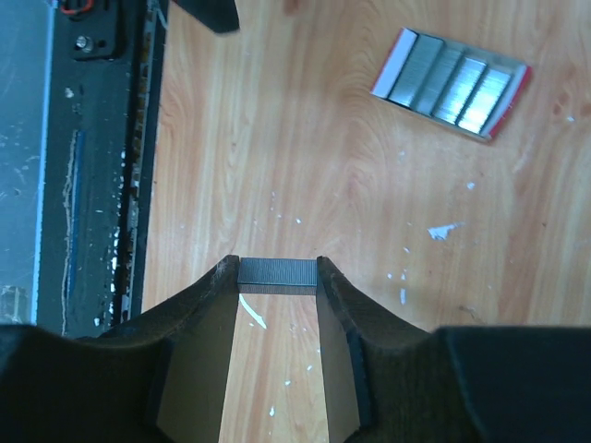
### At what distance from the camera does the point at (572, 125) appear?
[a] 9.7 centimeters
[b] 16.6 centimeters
b

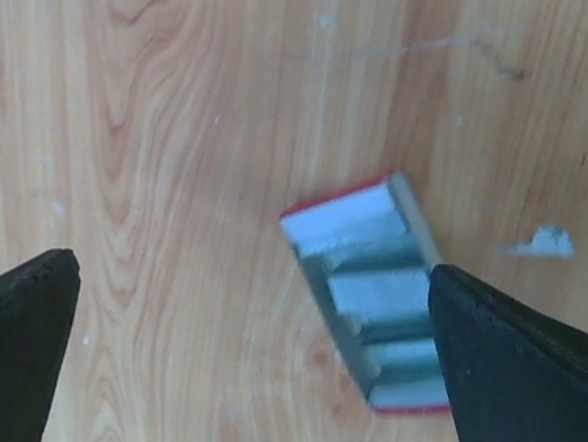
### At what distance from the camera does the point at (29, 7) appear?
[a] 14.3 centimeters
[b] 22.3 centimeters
b

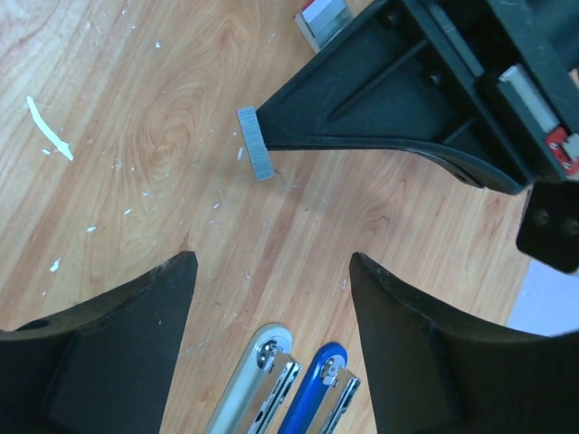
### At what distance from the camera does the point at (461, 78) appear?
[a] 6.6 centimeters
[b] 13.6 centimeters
b

